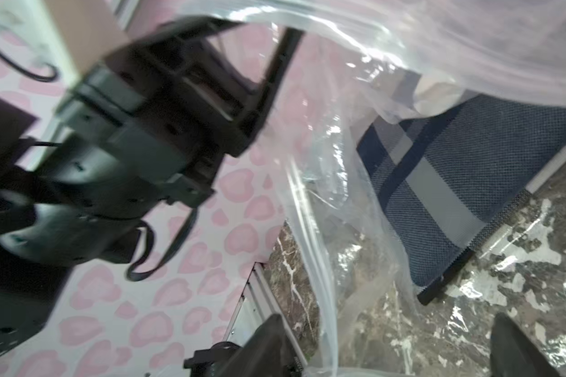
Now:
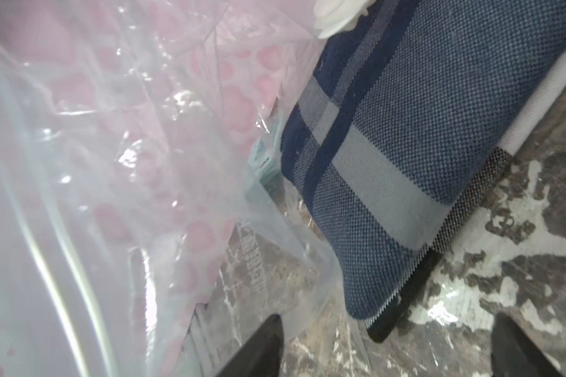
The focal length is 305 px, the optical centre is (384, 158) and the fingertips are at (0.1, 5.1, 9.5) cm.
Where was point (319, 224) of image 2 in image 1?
[391, 219]
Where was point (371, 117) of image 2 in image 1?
[439, 155]
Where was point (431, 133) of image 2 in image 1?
[480, 176]
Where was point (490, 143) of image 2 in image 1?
[518, 188]
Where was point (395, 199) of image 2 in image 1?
[452, 214]
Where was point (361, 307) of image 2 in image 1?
[421, 278]
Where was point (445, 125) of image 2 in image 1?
[491, 173]
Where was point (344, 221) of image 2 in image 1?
[414, 221]
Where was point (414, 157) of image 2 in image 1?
[467, 190]
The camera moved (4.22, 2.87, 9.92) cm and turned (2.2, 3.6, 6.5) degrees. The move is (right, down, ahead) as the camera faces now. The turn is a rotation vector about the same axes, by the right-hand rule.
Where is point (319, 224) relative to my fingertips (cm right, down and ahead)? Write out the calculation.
Same point in image 1: (391, 219)
Lens distortion: small
With the camera's turn undone = (391, 219) rotated by (-2.2, -3.6, -6.5) degrees = (379, 231)
Disparity in x = 379 - 319 = 60 px
Pixels from centre = 379 - 384 = -5 px
Depth = (focal length * move right - pixels from centre * move ahead) / disparity = (305 * 4.22 - (-5) * 9.92) / 60 = (1287.1 - (-49.6)) / 60 = 1336.7 / 60 = 22.3 cm
Right of the camera ~ -4.7 cm
Down from the camera ~ 4.5 cm
Offset = (right, down, depth) - fingertips = (-4.7, 4.5, 22.3) - (0.1, 5.1, 9.5) = (-4.8, -0.6, 12.8) cm
Between the fingers? no
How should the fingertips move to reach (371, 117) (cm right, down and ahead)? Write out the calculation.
Same point in image 1: (439, 155)
Lens distortion: small
With the camera's turn undone = (439, 155) rotated by (-2.2, -3.6, -6.5) degrees = (419, 162)
Disparity in x = 419 - 371 = 48 px
Pixels from centre = 419 - 384 = 35 px
Depth = (focal length * move right - pixels from centre * move ahead) / disparity = (305 * 4.22 - 35 * 9.92) / 48 = (1287.1 - 347.2) / 48 = 939.9 / 48 = 19.6 cm
Right of the camera = (x - centre x) * depth / focal length = (371 - 384) * 19.6 / 305 = -0.8 cm
Down from the camera = (y - centre y) * depth / focal length = (117 - 158) * 19.6 / 305 = -2.6 cm
Offset = (right, down, depth) - fingertips = (-0.8, -2.6, 19.6) - (0.1, 5.1, 9.5) = (-0.9, -7.7, 10.1) cm
Between the fingers? no
